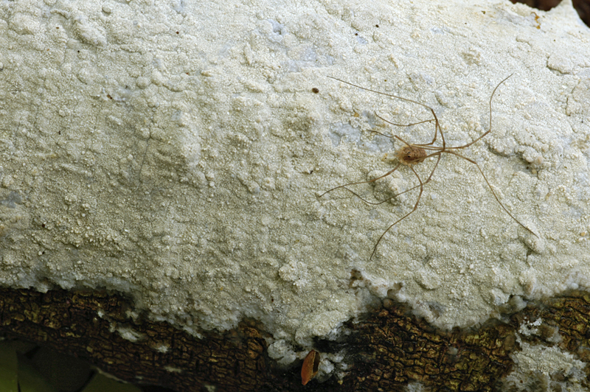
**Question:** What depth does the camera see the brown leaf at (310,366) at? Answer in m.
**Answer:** 0.131 metres.

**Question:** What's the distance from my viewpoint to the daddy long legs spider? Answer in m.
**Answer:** 0.130 metres.

